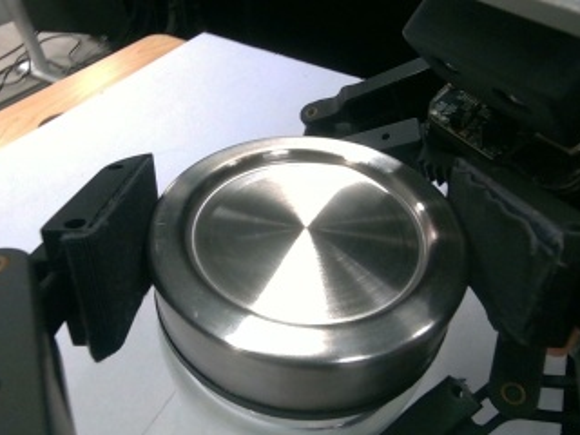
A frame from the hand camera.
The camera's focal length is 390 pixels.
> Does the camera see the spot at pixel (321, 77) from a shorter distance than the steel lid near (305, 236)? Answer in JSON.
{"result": false}
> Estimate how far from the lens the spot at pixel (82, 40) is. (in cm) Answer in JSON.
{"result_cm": 172.9}
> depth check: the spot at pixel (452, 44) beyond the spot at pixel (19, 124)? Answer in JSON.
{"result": false}
